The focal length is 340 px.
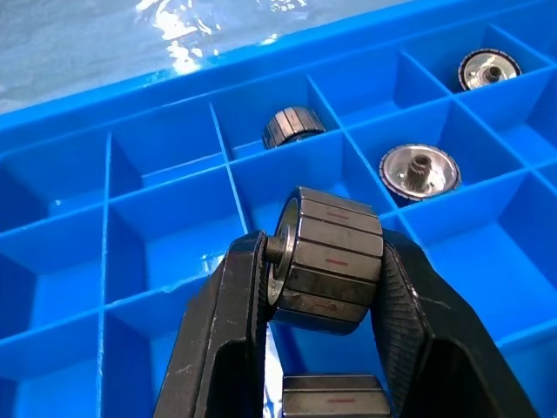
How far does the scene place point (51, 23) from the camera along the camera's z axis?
36.9 centimetres

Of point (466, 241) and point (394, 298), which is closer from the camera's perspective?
point (394, 298)

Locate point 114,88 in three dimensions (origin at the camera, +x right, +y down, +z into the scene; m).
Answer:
(-0.074, -0.056, 0.156)

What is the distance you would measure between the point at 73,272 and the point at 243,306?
13.4 centimetres

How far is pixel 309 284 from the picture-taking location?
7.9 cm

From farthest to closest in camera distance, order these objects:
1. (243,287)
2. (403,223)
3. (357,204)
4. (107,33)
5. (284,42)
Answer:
(107,33) → (284,42) → (403,223) → (357,204) → (243,287)

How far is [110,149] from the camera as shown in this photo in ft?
0.525

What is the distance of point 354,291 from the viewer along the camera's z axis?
81mm

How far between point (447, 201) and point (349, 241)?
0.236ft

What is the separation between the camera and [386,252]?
8.1 centimetres

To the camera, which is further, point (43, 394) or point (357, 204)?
point (43, 394)

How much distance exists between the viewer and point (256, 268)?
0.074m

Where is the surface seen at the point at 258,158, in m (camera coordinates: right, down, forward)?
(-0.007, -0.023, 0.147)

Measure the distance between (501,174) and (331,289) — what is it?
0.367ft

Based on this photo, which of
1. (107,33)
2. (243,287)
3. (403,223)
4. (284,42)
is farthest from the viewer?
(107,33)

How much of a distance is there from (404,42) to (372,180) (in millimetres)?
86

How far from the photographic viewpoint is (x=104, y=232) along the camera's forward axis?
13.6 cm

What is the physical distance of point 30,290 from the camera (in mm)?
157

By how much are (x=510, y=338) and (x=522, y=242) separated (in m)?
0.063

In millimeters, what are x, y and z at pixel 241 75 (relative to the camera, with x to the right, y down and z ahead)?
(-16, -64, 161)

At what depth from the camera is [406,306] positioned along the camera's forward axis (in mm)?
68

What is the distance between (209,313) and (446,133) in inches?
6.00

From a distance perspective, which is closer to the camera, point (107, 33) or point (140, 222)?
point (140, 222)
